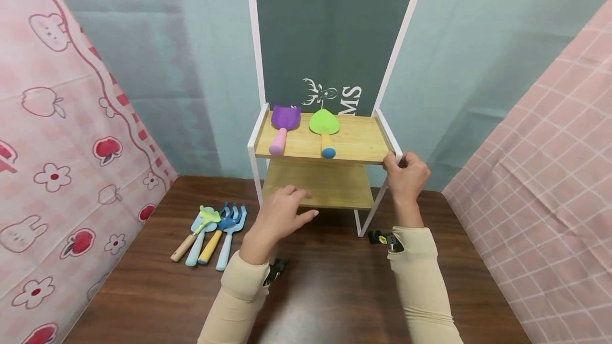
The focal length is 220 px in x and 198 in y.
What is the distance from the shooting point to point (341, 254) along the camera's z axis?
24.24 inches

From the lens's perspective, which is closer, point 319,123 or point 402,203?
point 402,203

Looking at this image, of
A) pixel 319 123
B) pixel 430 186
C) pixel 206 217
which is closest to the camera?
pixel 319 123

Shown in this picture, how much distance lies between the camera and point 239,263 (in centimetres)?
33.8

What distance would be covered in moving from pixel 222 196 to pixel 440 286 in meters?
0.664

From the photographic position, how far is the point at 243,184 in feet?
2.677

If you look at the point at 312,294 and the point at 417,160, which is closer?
the point at 417,160

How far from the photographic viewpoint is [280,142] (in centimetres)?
42.2

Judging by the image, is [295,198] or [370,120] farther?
[370,120]

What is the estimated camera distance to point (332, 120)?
52.5 cm

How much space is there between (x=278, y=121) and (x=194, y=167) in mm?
454

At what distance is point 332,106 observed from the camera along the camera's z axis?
23.69 inches

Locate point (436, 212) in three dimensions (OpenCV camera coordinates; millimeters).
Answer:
(462, 152, 749)

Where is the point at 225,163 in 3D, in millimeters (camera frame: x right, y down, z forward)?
(-267, -36, 779)

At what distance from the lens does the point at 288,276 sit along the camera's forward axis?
570mm

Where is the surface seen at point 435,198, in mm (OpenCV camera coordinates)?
(495, 107, 809)

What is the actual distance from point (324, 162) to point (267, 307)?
0.441 metres

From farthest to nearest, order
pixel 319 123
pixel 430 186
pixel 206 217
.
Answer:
pixel 430 186 > pixel 206 217 > pixel 319 123

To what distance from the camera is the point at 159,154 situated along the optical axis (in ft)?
2.349

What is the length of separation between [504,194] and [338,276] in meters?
0.508

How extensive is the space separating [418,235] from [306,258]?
1.093ft

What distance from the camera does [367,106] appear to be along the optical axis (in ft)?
1.973

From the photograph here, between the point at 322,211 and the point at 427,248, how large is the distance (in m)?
0.370
